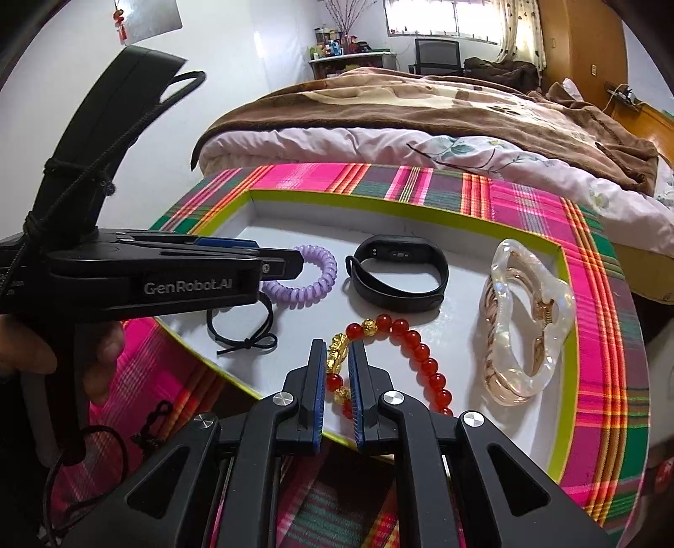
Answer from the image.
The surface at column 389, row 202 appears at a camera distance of 7.1 in.
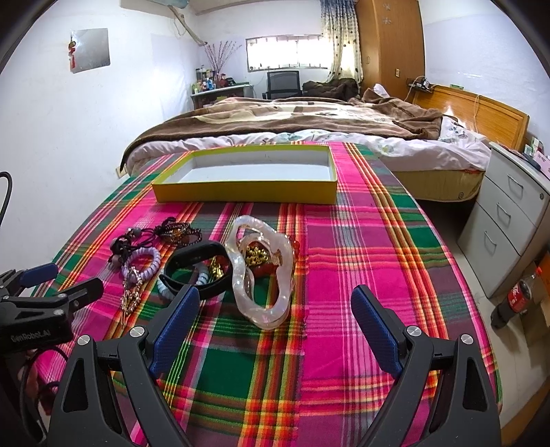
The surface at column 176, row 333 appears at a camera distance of 3.1 in.
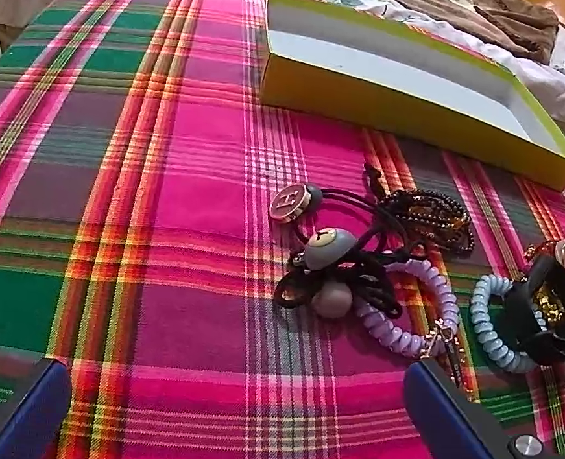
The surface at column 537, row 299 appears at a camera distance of 7.4 in.
